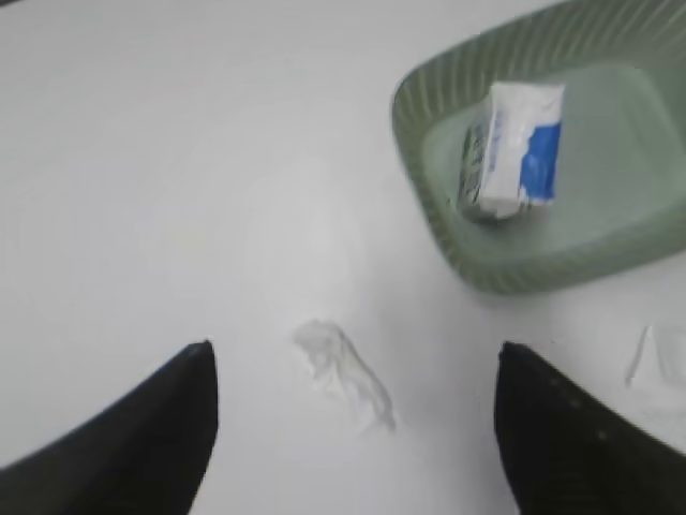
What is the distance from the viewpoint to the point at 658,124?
14.15 inches

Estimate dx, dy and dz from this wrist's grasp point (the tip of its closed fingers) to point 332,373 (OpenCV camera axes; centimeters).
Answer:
(-1.1, 5.7, 23.7)

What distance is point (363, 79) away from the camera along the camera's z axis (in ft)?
1.260

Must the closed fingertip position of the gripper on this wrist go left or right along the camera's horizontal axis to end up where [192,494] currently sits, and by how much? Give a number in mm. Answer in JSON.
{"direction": "left", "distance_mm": 33}

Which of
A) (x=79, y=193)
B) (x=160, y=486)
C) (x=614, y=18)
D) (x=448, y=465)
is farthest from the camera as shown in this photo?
(x=79, y=193)

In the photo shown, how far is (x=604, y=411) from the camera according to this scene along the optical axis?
3.46 inches

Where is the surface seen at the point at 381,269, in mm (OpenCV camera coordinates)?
(25, 20, 375)

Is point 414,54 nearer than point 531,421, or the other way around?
point 531,421

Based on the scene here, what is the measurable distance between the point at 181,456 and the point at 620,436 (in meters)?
0.075

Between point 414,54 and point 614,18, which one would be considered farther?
point 414,54

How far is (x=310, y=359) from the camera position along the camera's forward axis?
14.50 inches

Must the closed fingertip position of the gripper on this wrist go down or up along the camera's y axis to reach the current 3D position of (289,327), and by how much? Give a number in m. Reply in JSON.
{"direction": "down", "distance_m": 0.029}

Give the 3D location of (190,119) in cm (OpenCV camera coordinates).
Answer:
(-11.7, -9.2, 39.6)

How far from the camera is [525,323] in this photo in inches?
14.29

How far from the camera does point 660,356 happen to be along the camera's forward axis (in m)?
0.351

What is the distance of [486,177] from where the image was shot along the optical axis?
0.272 m

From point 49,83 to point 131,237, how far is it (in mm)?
138

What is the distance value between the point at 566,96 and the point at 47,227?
1.285 feet

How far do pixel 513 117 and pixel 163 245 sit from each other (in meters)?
0.263

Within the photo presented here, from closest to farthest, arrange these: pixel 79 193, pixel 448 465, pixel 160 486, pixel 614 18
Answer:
pixel 160 486 → pixel 614 18 → pixel 448 465 → pixel 79 193

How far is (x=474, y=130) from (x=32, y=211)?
13.08 inches

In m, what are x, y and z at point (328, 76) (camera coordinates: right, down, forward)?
(-0.013, -0.121, 0.387)

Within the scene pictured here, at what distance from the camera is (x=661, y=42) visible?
34.9 centimetres

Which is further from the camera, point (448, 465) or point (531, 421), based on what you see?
point (448, 465)

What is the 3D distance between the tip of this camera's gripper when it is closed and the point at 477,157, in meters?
0.209

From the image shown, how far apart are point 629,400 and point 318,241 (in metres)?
0.236

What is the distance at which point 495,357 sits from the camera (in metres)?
0.364
